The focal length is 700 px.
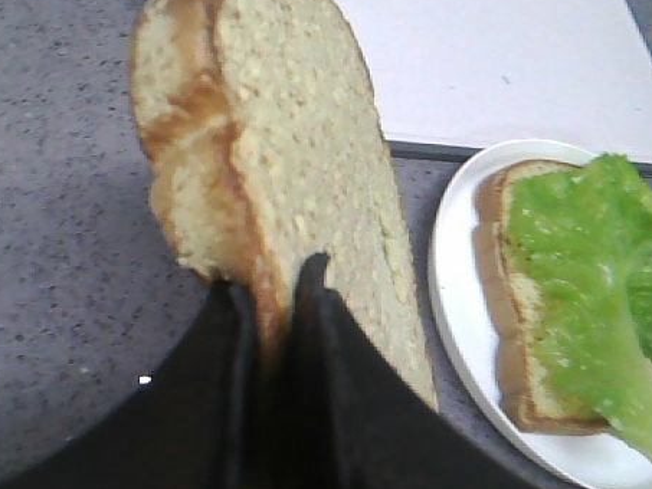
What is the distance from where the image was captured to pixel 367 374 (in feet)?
0.30

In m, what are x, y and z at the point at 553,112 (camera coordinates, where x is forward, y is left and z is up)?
(0.431, -0.137, 0.080)

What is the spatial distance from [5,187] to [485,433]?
0.23m

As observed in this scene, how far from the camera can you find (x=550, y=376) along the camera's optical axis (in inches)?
12.56

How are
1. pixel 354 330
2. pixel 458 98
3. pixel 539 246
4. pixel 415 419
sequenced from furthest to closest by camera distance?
pixel 458 98 → pixel 539 246 → pixel 354 330 → pixel 415 419

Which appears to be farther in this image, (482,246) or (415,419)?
(482,246)

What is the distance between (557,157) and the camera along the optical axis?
39.3 centimetres

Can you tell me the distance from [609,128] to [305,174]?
0.36 m

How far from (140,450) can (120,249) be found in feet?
0.75

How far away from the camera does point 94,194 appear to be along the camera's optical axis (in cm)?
29.2

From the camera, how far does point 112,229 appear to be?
0.949ft

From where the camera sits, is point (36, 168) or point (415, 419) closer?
point (415, 419)

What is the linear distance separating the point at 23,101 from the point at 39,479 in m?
0.27

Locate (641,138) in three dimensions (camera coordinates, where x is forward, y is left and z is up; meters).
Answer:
(0.455, -0.197, 0.067)

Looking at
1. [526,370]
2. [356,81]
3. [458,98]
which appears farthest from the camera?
[458,98]

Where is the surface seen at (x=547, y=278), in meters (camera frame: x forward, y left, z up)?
(0.338, -0.102, -0.015)

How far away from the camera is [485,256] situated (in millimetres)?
350

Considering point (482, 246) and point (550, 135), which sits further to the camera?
point (550, 135)

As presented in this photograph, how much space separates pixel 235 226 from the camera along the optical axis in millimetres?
115

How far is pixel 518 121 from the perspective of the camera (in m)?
0.41

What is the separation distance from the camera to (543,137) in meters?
0.42

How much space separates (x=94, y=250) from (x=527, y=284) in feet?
0.65

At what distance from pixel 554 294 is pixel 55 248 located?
0.22 meters
